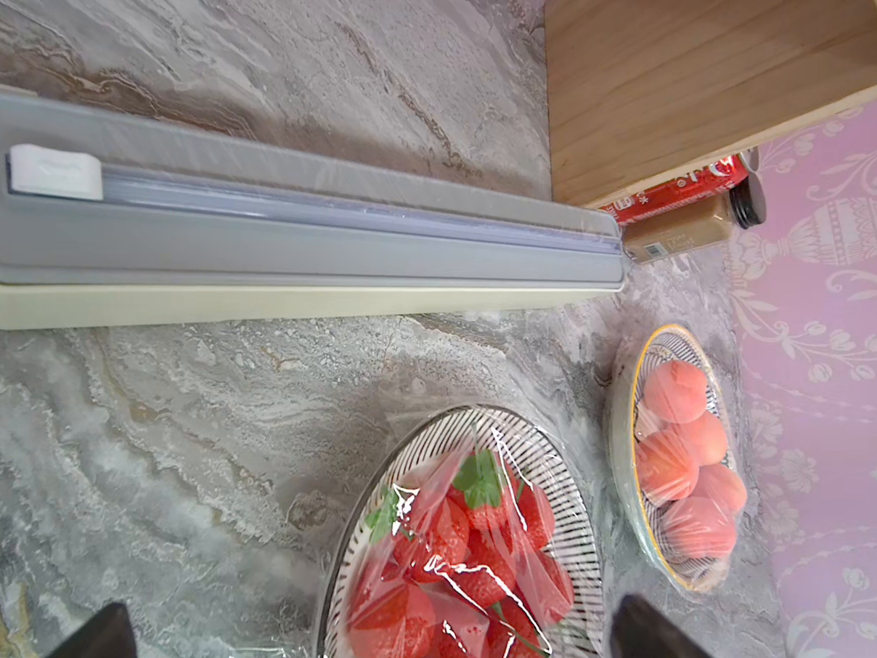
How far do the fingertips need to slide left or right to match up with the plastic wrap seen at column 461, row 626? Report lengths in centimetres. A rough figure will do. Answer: right 4 cm
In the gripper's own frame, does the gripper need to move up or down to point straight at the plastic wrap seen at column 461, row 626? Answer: down
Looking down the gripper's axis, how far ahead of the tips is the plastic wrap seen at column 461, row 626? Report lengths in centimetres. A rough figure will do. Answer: around 8 cm
